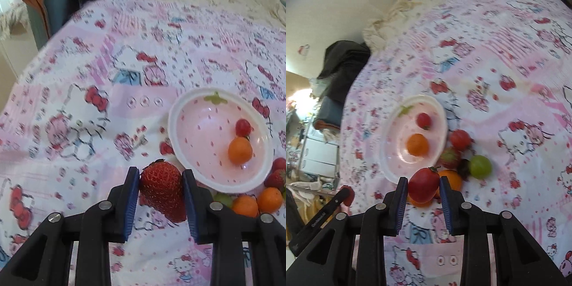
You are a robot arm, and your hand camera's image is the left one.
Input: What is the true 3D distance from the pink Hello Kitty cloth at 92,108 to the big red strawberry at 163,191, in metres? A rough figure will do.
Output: 0.19 m
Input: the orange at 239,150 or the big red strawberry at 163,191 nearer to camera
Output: the big red strawberry
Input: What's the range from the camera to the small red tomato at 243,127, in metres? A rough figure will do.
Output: 0.26 m
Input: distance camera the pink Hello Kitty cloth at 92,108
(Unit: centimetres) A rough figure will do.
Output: 25 cm
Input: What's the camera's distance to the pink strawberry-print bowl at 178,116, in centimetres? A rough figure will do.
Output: 27 cm
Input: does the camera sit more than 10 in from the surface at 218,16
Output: yes
